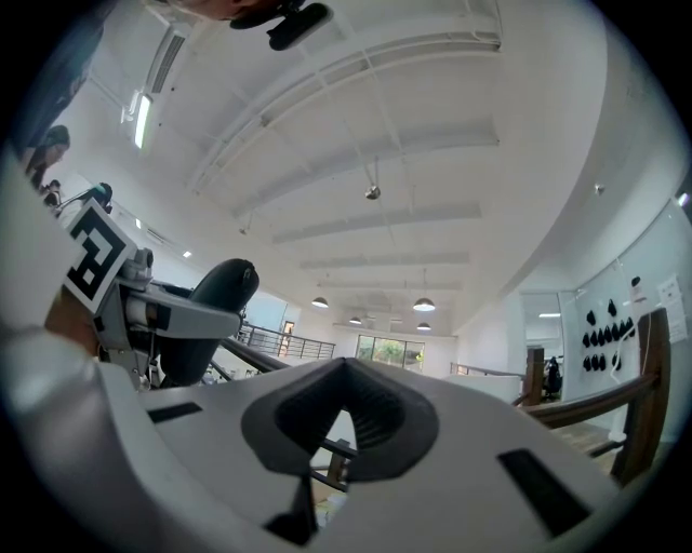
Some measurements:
[INFO] less depth (the surface at [327, 233] vs the surface at [376, 218]): the surface at [376, 218]
[INFO] Distance (the surface at [450, 259], the surface at [327, 233]): 3.47 m
[INFO] depth of the surface at [450, 259]: 4.06 m
[INFO] distance the surface at [364, 226] to the surface at [376, 218]: 0.33 m
[INFO] additional distance the surface at [442, 283] beyond the surface at [234, 150]: 3.18 m
